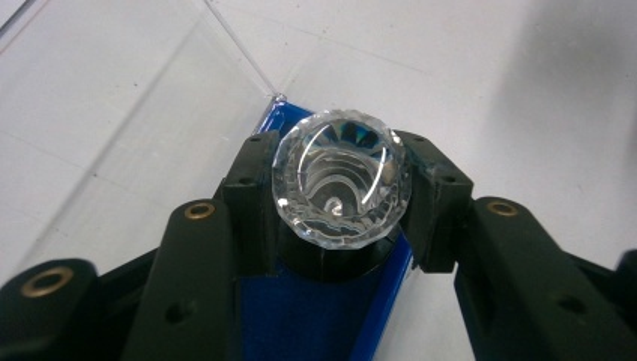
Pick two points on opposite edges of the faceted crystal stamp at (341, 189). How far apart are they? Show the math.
True size ≈ 3.8 cm
Edge pixels: (341, 110), (341, 248)
Apparent size = 248 − 110 = 138 px
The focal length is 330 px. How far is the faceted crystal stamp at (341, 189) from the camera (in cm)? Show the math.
Distance from the camera = focal length × true size ÷ apparent size = 330 × 3.8 ÷ 138 = 9.1 cm
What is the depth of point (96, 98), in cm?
17.7
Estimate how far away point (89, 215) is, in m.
0.16
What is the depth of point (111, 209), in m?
0.16
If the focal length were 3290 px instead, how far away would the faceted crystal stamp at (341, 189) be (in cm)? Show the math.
Distance from the camera = focal length × true size ÷ apparent size = 3290 × 3.8 ÷ 138 = 90.6 cm
